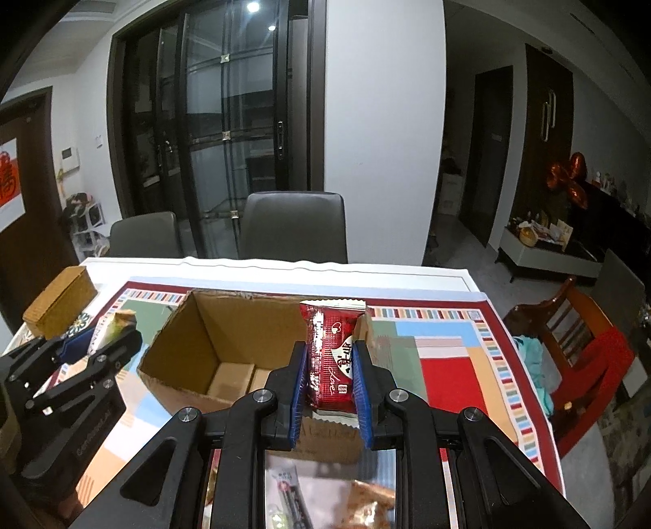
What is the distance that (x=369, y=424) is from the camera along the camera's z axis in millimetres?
71

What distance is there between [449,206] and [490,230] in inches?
37.10

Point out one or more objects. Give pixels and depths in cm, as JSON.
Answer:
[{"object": "red snack packet", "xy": [330, 358], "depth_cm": 11.0}]

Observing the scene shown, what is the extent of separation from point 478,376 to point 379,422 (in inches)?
15.30

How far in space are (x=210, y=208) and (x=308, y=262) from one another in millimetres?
1198

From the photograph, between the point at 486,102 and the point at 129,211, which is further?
the point at 486,102

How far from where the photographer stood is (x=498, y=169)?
2.040 metres

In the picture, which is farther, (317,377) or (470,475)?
(317,377)

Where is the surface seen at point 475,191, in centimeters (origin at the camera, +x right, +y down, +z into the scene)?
(184.8, -113.6, 266.2)

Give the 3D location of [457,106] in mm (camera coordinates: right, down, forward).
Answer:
(1758, -2389, 2500)

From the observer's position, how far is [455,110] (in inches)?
100.92

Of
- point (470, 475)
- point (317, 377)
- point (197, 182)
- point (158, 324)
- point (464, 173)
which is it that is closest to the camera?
point (470, 475)

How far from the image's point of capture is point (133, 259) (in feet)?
2.251

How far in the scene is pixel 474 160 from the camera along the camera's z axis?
8.400ft

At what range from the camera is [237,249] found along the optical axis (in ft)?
5.463

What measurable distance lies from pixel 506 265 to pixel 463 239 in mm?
640

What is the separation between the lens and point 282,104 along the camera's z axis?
1070 mm

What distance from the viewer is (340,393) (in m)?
0.104
